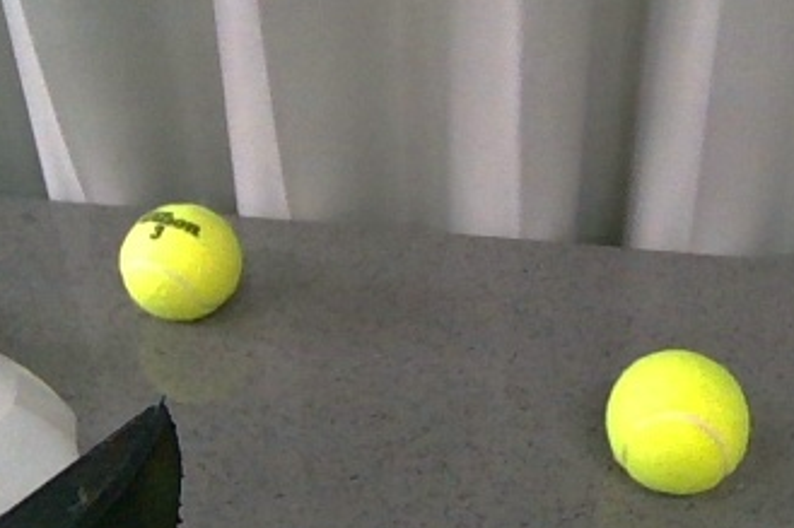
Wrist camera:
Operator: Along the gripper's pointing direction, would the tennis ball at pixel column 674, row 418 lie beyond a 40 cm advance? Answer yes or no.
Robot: No.
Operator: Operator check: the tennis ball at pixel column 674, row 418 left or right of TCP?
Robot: right
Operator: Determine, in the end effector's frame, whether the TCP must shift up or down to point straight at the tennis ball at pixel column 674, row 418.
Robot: Down.
